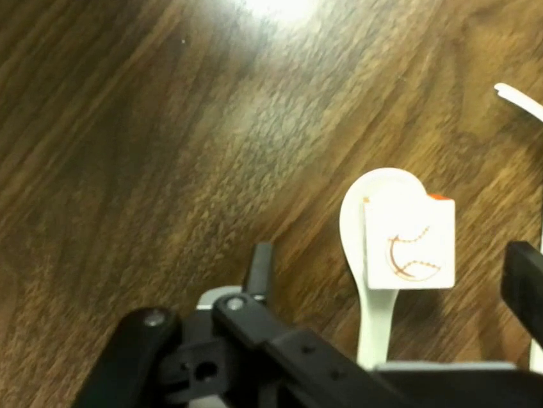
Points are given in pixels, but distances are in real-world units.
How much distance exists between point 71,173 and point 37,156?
0.015m

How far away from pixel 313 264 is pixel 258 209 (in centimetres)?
3.3

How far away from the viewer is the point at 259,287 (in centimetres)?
12.9

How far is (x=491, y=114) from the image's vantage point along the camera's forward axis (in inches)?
7.48

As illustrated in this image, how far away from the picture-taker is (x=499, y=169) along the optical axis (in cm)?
19.2

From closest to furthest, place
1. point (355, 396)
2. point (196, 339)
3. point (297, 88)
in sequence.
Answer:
point (355, 396) < point (196, 339) < point (297, 88)

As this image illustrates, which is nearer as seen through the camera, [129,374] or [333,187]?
[129,374]

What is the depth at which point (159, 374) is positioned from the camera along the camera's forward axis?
0.097m

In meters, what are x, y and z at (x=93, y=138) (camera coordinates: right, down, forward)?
(-0.072, -0.027, 0.197)

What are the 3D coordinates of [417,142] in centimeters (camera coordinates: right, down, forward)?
(6.1, -2.6, 19.2)

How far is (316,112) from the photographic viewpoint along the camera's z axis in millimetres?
193

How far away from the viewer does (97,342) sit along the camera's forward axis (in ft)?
0.672

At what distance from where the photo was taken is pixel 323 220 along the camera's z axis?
19.7 cm

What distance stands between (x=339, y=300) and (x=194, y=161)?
0.277 ft

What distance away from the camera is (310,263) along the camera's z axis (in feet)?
0.651

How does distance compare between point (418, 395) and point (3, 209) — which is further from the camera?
point (3, 209)

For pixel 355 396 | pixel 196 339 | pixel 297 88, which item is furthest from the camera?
pixel 297 88

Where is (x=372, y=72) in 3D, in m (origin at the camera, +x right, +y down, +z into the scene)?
(0.042, -0.054, 0.190)

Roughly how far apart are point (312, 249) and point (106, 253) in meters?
0.086

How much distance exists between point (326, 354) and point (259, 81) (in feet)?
0.426

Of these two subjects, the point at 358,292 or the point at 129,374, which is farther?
the point at 358,292

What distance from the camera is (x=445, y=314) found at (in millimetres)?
198

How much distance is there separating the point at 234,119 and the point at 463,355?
14.1 centimetres
